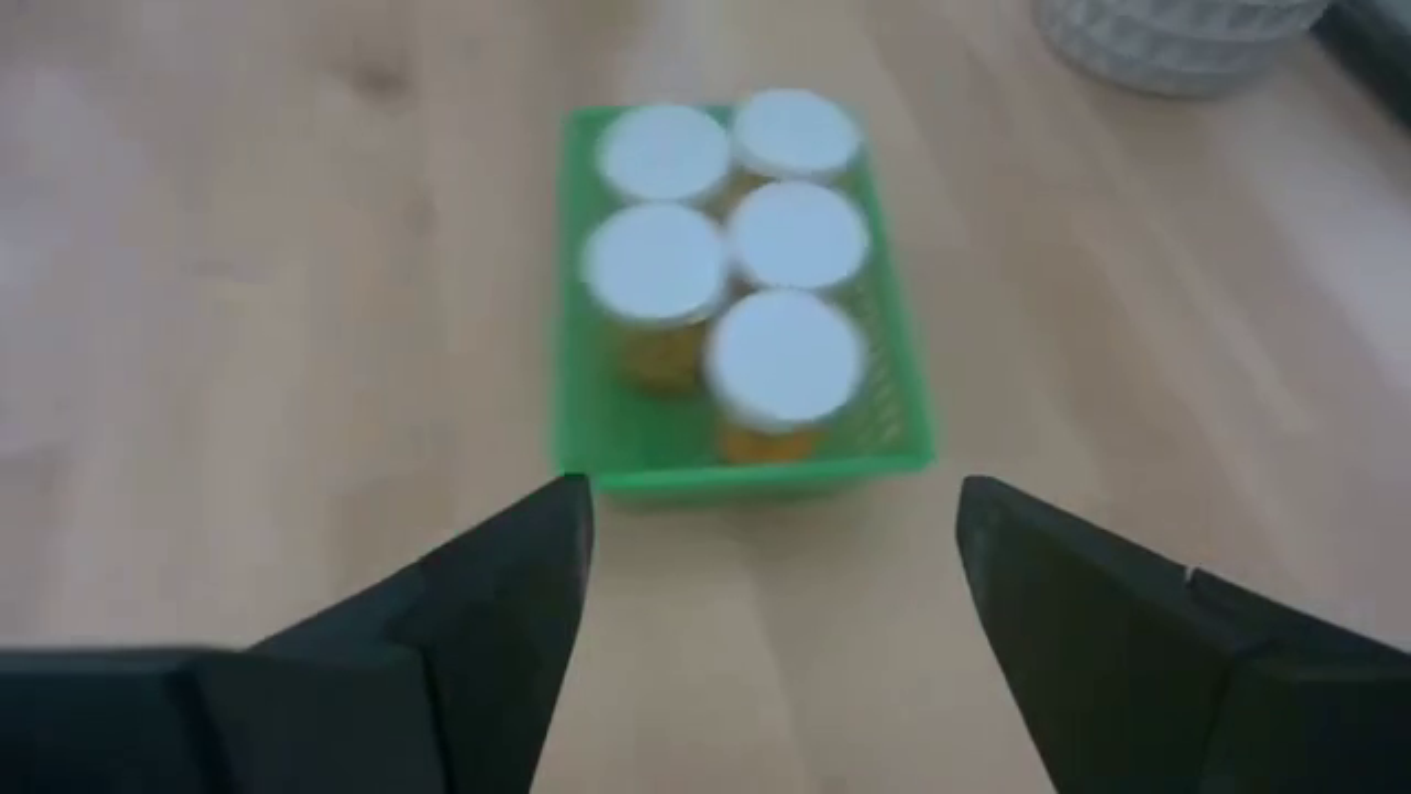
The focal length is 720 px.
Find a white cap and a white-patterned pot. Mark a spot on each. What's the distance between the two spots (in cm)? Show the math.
White cap: at (785, 349), depth ≈ 21.6 cm
White-patterned pot: at (1178, 47), depth ≈ 34.1 cm
Gap across the image ≈ 25.5 cm
Depth gap = 34.1 − 21.6 = 12.5 cm
Total distance = √(gap across the image² + depth gap²) = √(25.5² + 12.5²) = 28.4 cm
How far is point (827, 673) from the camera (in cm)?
23.9
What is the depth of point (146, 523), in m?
0.26
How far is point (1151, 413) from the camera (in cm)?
28.5
